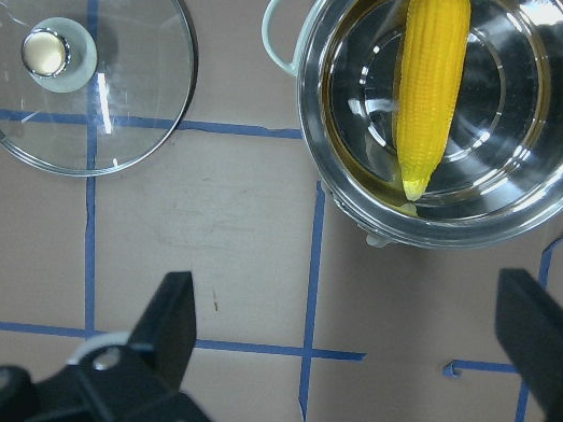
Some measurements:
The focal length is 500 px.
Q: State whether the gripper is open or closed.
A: It is open.
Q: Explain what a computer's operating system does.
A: It manages the computer's hardware and lets other programs run on it.
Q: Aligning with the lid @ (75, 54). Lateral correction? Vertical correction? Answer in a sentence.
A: Translate 23.1 cm to the left and 7.2 cm up.
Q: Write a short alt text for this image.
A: An ear of corn in a metal pot beside a glass lid, seen from a gripper's camera.
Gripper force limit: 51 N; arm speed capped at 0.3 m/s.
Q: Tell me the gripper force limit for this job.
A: The gripper force limit is 51 N.
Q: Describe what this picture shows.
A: A robot's gripper is above a surface marked with a grid of blue lines, with a metal pot holding a yellow ear of corn at the upper right and a glass lid at the upper left.
